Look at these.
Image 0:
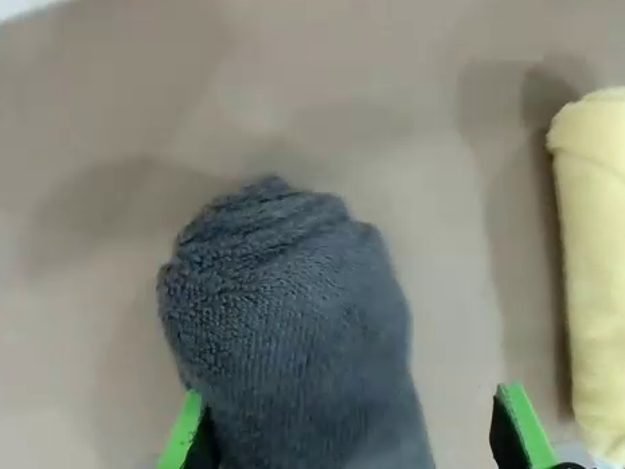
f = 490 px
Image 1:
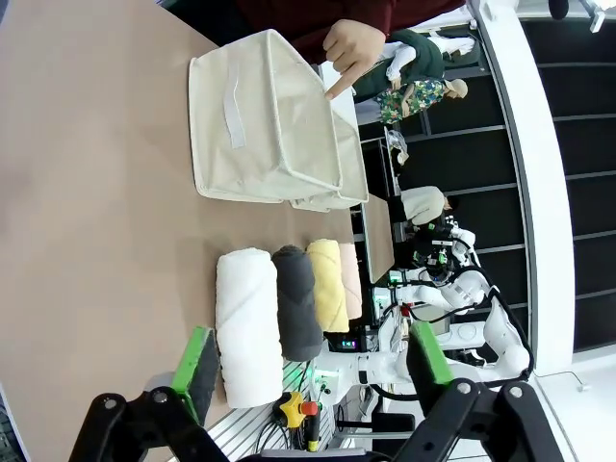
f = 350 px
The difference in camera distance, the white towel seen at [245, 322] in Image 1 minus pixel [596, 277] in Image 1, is -112.5 inches.
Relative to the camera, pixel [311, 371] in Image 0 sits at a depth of 4.9 inches.
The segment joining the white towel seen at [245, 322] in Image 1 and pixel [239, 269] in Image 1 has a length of 2.7 inches.
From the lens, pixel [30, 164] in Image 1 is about 9.1 inches away.
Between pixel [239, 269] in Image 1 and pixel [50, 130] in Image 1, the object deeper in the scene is pixel [239, 269] in Image 1.
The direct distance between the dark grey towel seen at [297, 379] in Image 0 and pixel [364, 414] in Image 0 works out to 1.0 inches.
